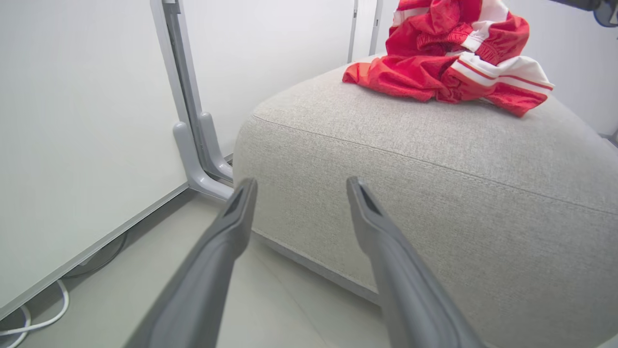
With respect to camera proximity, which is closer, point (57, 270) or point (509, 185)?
point (509, 185)

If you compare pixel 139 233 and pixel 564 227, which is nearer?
pixel 564 227

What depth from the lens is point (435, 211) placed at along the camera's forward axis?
10.02 inches

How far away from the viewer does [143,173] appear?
517 mm

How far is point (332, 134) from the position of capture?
31.3cm

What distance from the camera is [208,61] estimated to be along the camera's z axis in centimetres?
59.2

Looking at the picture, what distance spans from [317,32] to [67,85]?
91.1cm

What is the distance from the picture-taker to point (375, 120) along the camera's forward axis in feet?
1.022

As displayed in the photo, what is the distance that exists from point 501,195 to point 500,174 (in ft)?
0.071

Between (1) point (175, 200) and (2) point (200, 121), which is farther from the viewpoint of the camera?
(1) point (175, 200)

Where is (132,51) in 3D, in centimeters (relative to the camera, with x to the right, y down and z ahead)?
(-33.5, -21.9, 43.2)

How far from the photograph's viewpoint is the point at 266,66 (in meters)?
0.797

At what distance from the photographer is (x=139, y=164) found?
0.504 m

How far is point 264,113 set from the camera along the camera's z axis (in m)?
0.378

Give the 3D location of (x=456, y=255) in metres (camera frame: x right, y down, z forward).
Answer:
(0.163, 0.098, 0.256)

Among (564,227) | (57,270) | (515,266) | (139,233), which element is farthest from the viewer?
(139,233)

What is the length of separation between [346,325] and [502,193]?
35.1cm

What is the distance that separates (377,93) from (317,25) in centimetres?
81.2

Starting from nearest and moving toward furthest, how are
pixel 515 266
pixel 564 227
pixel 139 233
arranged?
pixel 564 227 → pixel 515 266 → pixel 139 233

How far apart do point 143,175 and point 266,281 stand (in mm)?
360

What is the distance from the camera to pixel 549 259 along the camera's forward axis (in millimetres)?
214

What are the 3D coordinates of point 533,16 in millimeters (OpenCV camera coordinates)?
(829, -559, 819)

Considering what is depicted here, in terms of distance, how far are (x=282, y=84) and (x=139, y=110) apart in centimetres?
54.2
